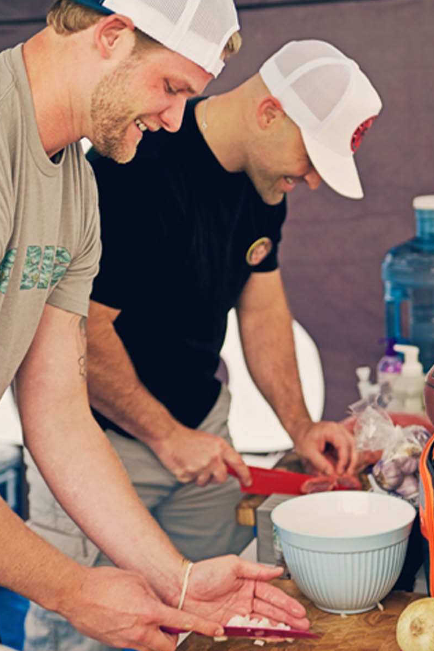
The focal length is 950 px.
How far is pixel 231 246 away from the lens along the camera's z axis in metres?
2.13

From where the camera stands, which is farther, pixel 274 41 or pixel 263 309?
pixel 274 41

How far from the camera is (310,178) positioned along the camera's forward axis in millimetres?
2067

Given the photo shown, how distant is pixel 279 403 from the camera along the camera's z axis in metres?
2.33

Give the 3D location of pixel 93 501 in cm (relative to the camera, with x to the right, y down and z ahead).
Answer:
(-19, 28, 150)

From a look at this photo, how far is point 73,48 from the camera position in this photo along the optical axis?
1.31 meters

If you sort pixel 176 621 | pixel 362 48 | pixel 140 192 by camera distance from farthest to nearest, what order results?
pixel 362 48
pixel 140 192
pixel 176 621

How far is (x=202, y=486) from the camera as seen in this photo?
2074 mm

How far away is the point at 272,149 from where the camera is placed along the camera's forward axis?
6.59ft

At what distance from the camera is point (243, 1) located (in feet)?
10.5

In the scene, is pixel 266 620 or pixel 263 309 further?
pixel 263 309

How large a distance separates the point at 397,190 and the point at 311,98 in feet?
4.53

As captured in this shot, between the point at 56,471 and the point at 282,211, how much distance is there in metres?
1.00

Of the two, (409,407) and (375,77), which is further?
(375,77)

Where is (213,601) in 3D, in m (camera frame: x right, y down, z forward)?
(-0.01, 0.40, 1.37)

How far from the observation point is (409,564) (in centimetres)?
144

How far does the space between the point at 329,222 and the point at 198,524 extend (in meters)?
1.39

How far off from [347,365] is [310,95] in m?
1.59

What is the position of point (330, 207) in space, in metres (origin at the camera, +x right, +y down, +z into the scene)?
(0.40, -0.41, 3.30)

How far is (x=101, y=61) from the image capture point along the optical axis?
4.27 feet

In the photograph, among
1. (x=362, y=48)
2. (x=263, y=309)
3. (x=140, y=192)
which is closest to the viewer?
(x=140, y=192)

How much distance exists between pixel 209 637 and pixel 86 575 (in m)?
0.19

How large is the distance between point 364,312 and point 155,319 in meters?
1.43
